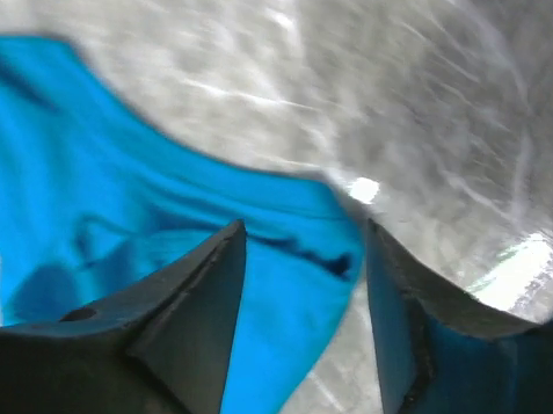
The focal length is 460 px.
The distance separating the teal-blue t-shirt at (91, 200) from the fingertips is 150 millimetres.
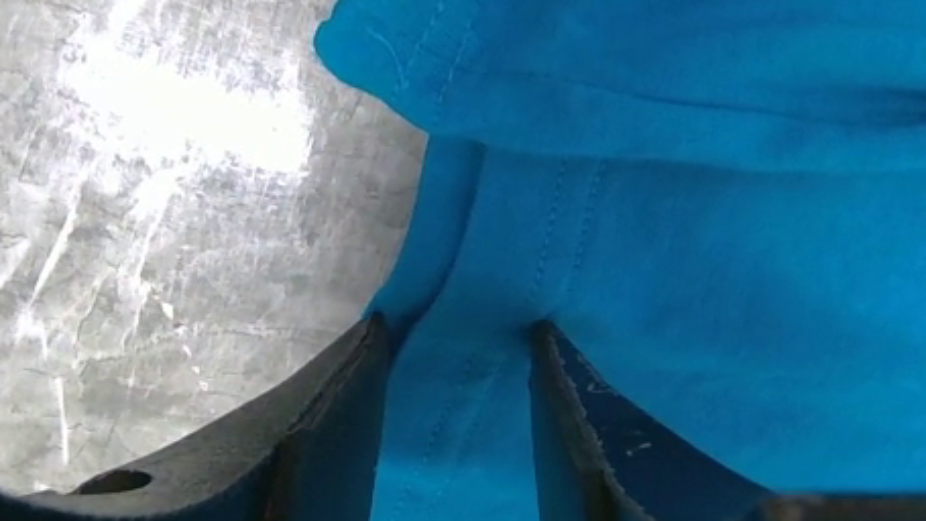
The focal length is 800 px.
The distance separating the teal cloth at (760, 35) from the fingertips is 75 millimetres.
